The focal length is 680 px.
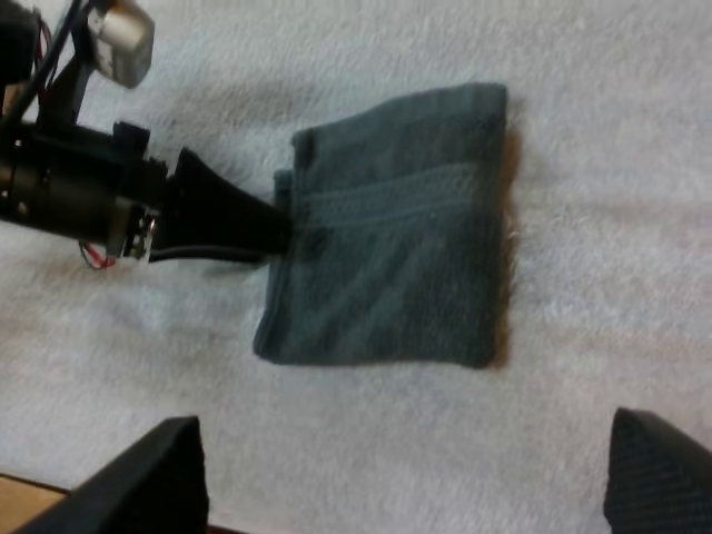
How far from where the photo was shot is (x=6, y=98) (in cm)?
31.6

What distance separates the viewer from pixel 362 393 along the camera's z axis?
38.6 cm

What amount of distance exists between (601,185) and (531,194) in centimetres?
3.6

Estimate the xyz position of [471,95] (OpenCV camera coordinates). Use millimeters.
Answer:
(63, -108, 402)

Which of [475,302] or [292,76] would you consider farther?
[292,76]

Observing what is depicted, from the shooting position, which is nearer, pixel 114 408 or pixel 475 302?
pixel 475 302

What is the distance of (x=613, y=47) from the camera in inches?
14.79

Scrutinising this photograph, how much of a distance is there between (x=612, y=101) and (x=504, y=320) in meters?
0.132

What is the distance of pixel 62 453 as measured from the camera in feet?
1.532

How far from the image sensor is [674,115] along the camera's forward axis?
1.159ft

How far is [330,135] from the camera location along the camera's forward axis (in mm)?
437

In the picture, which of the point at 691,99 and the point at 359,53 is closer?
the point at 691,99

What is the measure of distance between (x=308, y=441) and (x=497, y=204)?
0.568 ft

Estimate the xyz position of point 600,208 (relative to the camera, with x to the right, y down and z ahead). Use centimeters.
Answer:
(12.4, -3.6, 35.7)

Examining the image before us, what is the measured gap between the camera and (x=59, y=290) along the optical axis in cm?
50.7

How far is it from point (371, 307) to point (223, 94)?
20.5 centimetres

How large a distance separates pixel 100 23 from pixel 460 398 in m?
0.255

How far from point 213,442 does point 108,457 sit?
0.273 ft

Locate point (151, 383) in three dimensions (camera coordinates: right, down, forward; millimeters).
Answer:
(-140, 70, 450)

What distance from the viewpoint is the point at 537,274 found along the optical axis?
0.362 metres

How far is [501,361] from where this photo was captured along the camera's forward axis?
358mm
